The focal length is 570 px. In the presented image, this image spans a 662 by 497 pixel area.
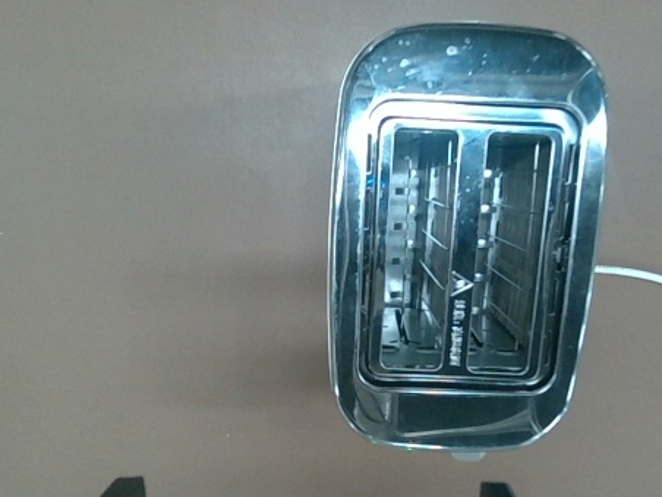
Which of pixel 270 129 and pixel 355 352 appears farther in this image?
pixel 270 129

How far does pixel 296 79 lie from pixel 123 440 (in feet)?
1.226

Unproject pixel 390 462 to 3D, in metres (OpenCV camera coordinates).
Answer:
(0.058, 0.207, 0.535)

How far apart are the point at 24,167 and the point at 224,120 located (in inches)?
7.20

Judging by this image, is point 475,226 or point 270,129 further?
point 270,129

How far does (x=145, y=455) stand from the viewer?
545mm

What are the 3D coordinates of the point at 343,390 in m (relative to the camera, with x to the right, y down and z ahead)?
(0.008, 0.085, 0.336)

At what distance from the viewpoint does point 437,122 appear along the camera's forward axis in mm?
311

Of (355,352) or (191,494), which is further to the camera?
(191,494)

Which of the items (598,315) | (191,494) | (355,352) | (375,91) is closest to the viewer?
(375,91)

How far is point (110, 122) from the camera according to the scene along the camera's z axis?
0.503 metres

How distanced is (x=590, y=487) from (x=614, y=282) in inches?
8.10

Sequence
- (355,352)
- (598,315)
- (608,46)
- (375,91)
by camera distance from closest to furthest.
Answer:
(375,91) → (355,352) → (608,46) → (598,315)

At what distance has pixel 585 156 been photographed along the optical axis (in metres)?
0.311

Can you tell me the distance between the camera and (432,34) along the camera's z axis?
0.310m

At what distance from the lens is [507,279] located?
0.377 m

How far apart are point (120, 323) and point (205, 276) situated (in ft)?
0.303

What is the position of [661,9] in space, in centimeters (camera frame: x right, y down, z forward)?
(27.4, -19.8, 46.9)

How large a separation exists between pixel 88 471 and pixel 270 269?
0.274 meters

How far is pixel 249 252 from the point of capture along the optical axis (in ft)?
1.683

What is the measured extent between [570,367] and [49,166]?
1.486 feet

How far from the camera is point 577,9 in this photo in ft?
1.549

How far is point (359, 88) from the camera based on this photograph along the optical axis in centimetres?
31.2
